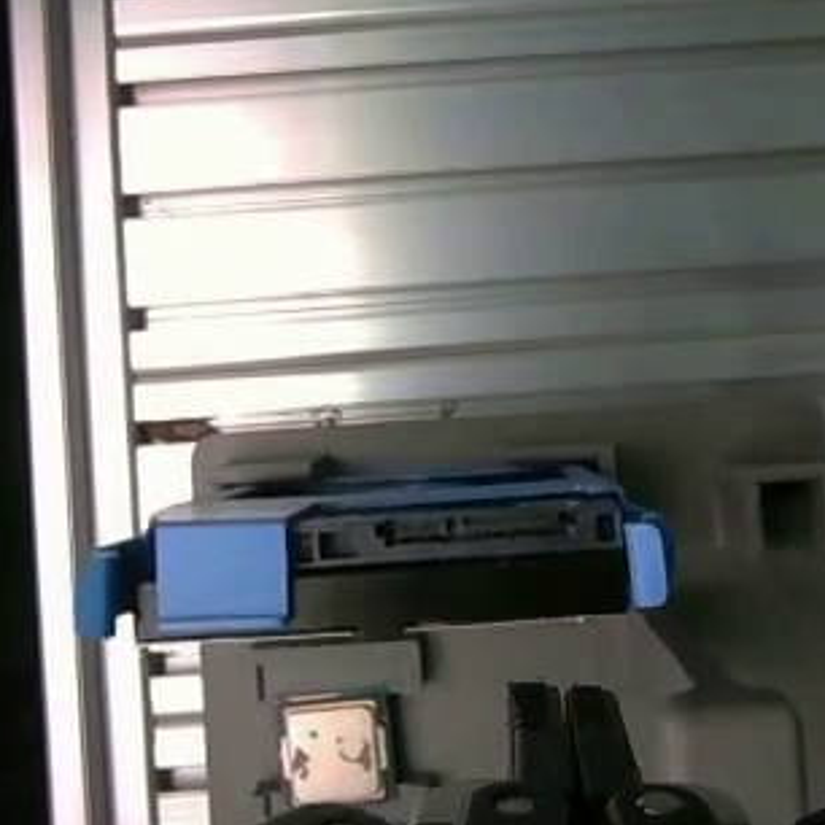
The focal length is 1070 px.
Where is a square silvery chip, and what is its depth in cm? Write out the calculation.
Position in the image: (338, 753)
Endpoints: (281, 755), (386, 748)
Span in pixels = sqrt((386 - 281)**2 + (755 - 748)**2) = 105 px
True span ~ 3.4 cm
Depth = focal length * true span / span in pixels = 1070 * 3.4 / 105 = 34.6 cm
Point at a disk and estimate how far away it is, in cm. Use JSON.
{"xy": [443, 570], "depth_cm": 21.5}
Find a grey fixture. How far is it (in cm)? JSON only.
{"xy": [764, 651], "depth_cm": 36.4}
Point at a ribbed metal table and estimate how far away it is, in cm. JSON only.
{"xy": [710, 71], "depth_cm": 38.0}
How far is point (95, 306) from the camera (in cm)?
37.3
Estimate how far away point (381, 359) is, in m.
0.37
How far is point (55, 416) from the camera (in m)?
0.37
